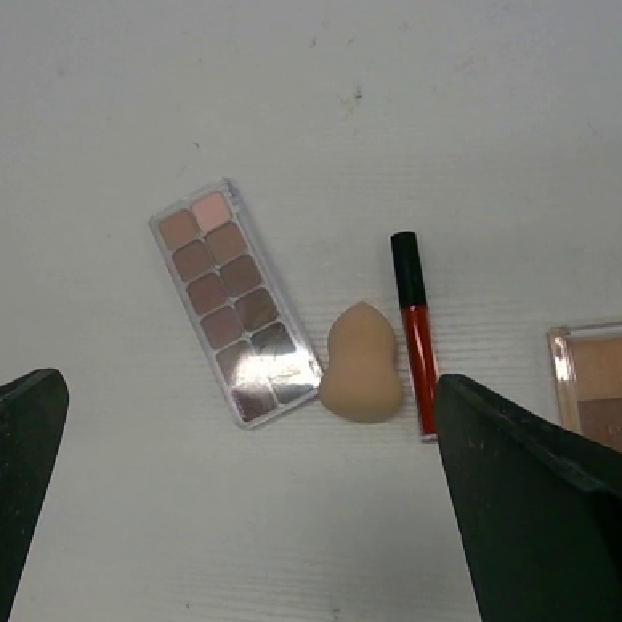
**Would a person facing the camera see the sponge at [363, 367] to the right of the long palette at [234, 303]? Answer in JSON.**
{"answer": "no"}

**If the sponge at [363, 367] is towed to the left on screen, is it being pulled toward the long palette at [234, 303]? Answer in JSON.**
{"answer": "yes"}

